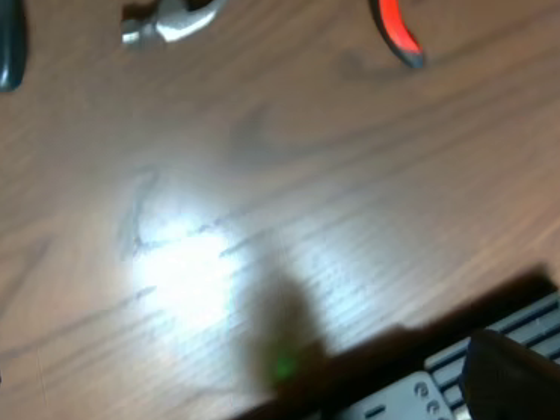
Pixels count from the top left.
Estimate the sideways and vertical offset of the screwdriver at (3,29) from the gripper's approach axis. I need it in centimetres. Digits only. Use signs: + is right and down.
(-11.7, -4.3)
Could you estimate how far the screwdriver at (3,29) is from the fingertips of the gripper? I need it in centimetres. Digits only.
23.0
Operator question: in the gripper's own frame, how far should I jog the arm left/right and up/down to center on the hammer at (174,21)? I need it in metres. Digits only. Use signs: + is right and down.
(-0.029, -0.045)
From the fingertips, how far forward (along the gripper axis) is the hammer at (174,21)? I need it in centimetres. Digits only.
20.7
